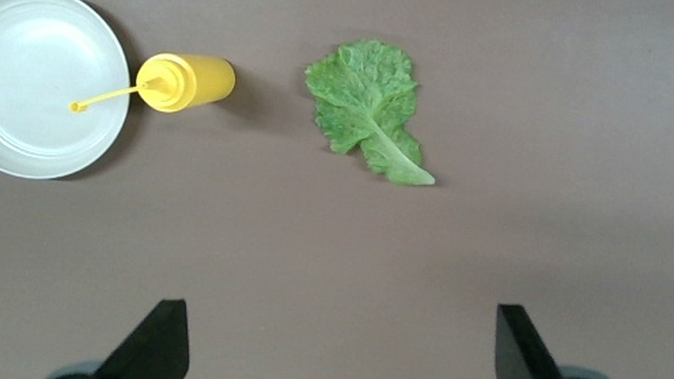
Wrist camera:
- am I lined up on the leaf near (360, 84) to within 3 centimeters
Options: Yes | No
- No
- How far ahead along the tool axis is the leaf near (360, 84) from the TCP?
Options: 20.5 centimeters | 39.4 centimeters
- 39.4 centimeters
